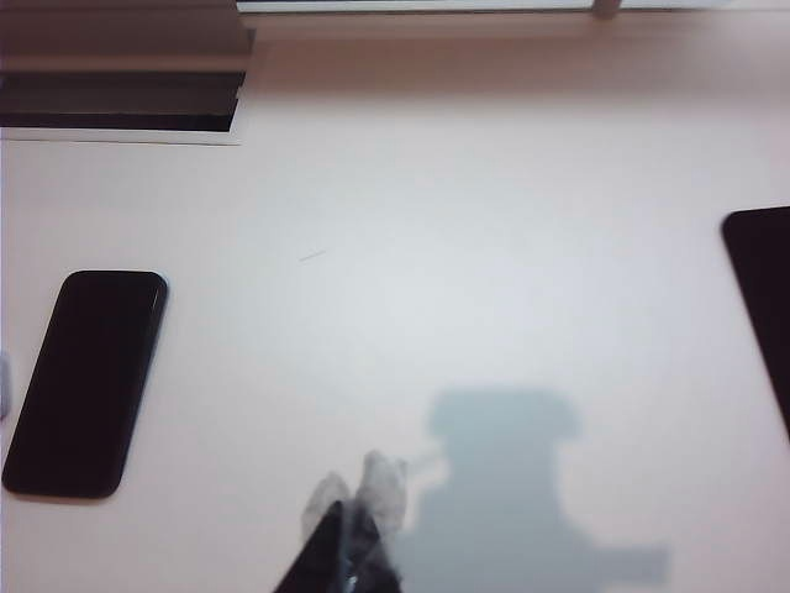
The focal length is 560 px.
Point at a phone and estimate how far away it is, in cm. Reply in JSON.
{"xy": [72, 435], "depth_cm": 38.3}
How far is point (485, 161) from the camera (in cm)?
45.5
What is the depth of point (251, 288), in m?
0.428
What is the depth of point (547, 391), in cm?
37.5
